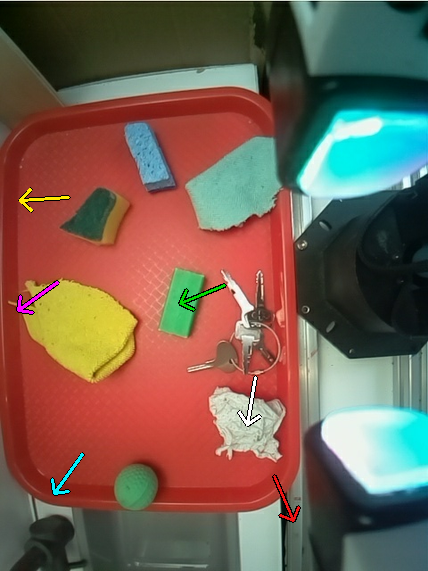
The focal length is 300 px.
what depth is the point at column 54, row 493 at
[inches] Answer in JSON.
{"value_in": 11.1}

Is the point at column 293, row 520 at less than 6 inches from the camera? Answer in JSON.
{"value": false}

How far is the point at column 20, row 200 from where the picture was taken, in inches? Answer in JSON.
{"value_in": 11.9}

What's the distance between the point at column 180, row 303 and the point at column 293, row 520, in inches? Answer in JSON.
{"value_in": 9.7}

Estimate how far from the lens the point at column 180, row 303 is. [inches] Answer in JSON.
{"value_in": 10.9}

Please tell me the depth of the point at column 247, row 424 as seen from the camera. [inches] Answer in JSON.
{"value_in": 10.4}

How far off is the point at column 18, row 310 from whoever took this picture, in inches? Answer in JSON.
{"value_in": 11.8}

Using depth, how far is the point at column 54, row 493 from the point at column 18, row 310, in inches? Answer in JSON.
{"value_in": 7.6}

